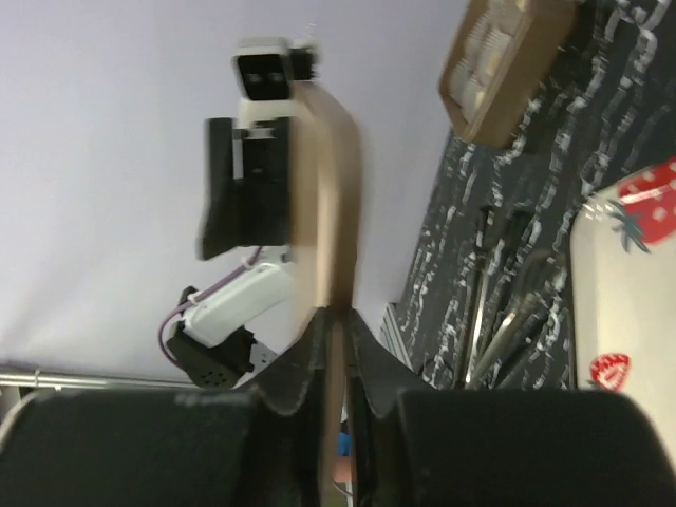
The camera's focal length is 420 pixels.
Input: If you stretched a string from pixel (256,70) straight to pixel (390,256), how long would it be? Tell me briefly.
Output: Looks like 65.8 centimeters.
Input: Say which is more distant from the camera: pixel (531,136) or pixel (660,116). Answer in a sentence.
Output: Pixel (531,136) is further away.
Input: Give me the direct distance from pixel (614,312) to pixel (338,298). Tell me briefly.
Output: Around 30.9 centimeters, point to point.
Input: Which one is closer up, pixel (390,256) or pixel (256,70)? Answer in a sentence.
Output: The closer one is pixel (256,70).
